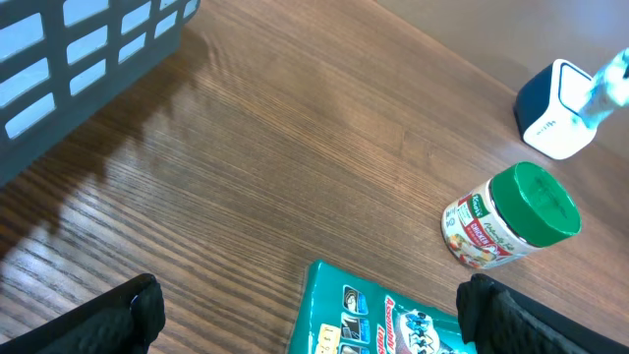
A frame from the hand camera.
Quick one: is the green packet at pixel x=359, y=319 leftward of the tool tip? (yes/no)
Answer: no
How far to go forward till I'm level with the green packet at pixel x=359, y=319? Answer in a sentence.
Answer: In the pointing direction, the distance still to close between the jaws and the green packet at pixel x=359, y=319 is 6.6 cm.
